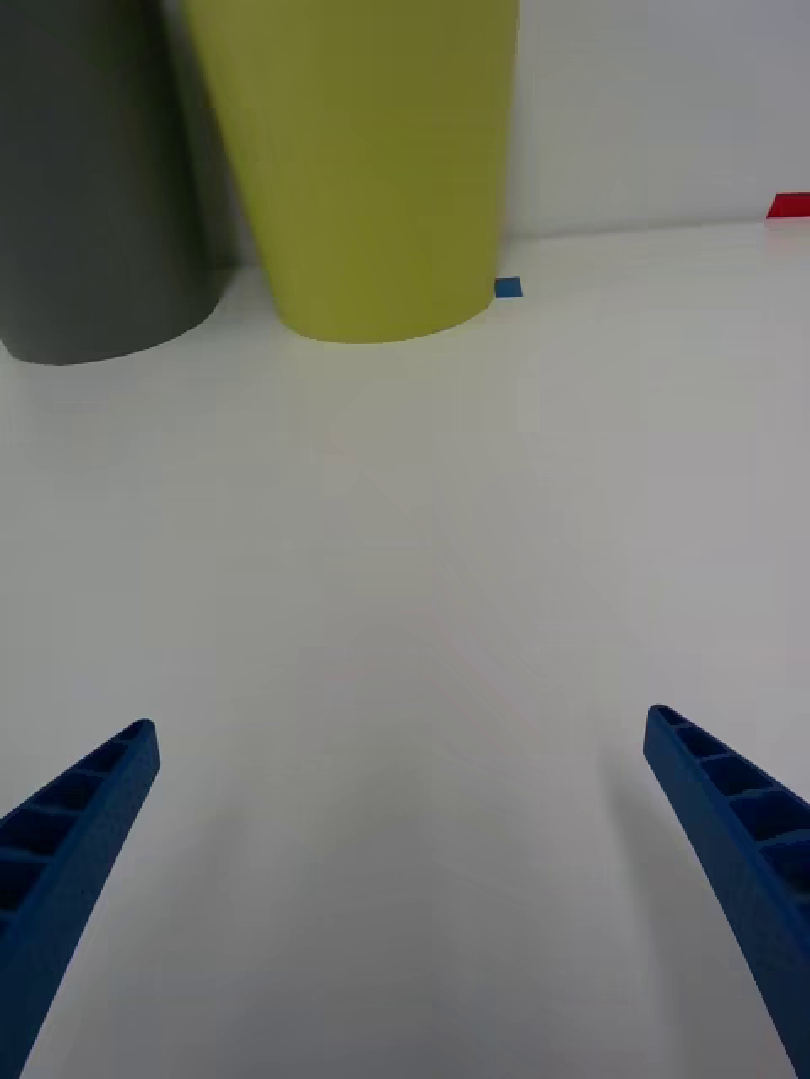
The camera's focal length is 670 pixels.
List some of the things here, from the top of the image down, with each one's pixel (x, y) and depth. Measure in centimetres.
1. yellow cup: [367, 140]; 34.6 cm
2. dark gray cup: [103, 253]; 40.2 cm

